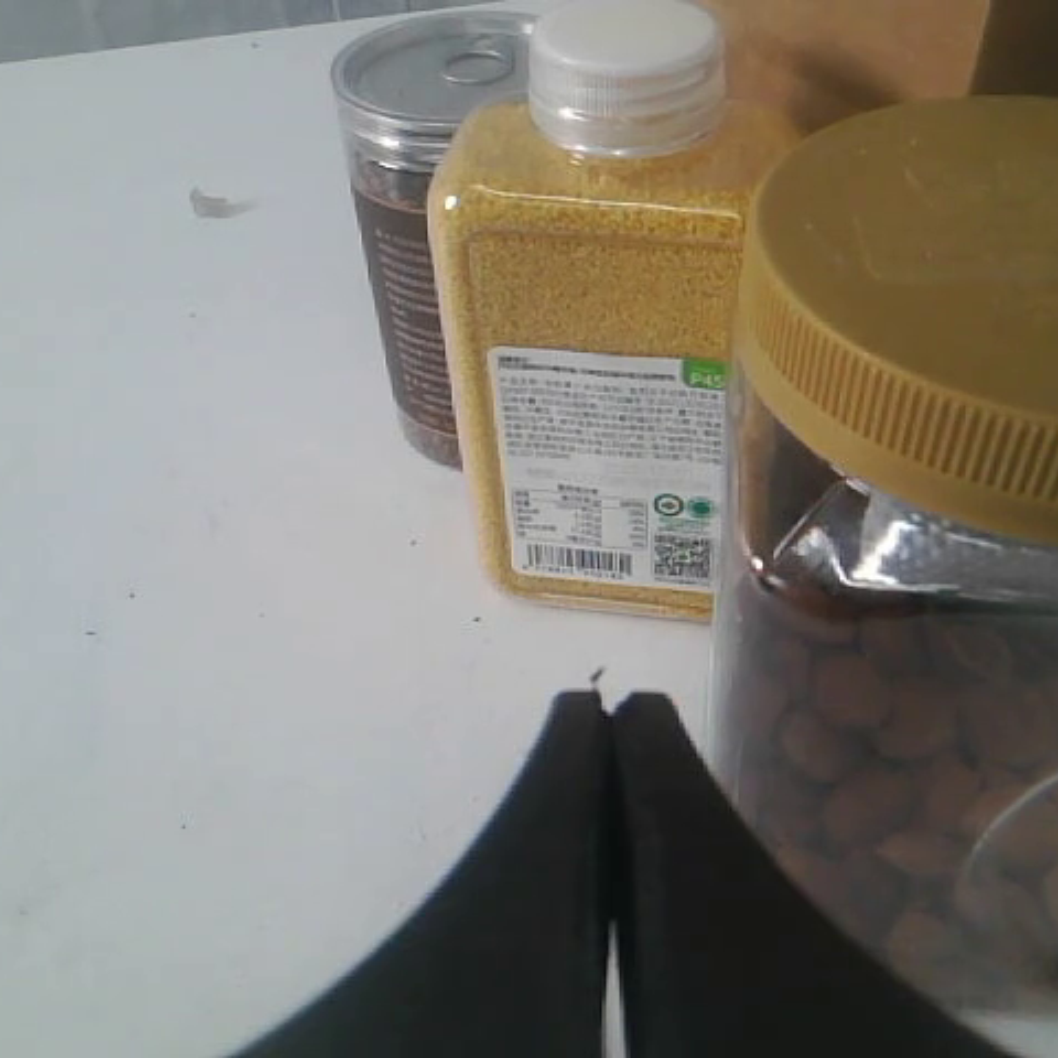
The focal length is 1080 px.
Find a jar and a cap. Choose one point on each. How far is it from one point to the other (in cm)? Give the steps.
Jar: pixel (1010, 660), depth ≈ 15.3 cm
Cap: pixel (629, 71), depth ≈ 20.6 cm
Gap in the image plane ≈ 11.5 cm
Depth gap = 20.6 - 15.3 = 5.3 cm
Distance = √(gap in the image plane² + depth gap²) = √(11.5² + 5.3²) = 12.7 cm
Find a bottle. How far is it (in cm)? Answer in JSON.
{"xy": [589, 203], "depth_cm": 21.8}
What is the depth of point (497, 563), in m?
0.30
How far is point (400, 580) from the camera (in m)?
0.32
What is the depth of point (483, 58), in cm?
31.2
